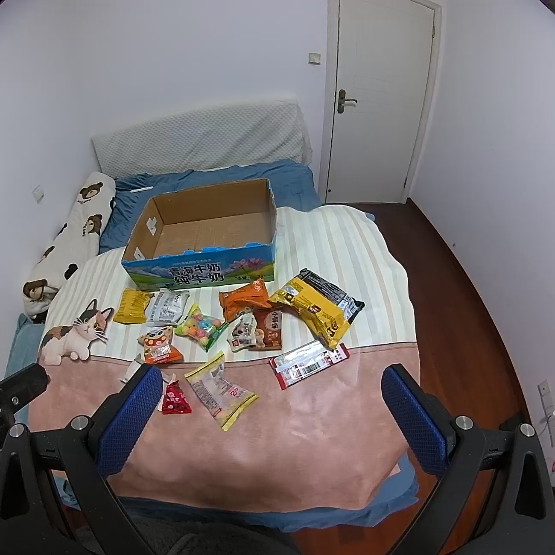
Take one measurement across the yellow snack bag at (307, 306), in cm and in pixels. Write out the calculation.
Real size: about 14.7 cm
Endpoints: (283, 286), (342, 335)
Size in pixels = sqrt((342 - 283)^2 + (335 - 286)^2) = 77 px
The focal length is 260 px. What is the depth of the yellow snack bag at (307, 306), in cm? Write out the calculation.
Depth = focal length * real size / size in pixels = 260 * 14.7 / 77 = 49.6 cm
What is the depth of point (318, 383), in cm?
44.2
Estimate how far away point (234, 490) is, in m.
0.357
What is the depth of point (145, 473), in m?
0.360
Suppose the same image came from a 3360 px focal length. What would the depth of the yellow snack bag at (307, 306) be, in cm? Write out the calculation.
Depth = focal length * real size / size in pixels = 3360 * 14.7 / 77 = 641.5 cm
